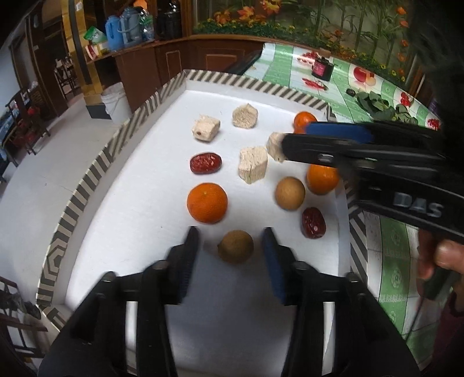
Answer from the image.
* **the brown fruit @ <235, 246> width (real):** 2.3 centimetres
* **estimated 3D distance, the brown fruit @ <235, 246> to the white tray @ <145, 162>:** 11.9 centimetres
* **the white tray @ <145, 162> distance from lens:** 16.2 centimetres
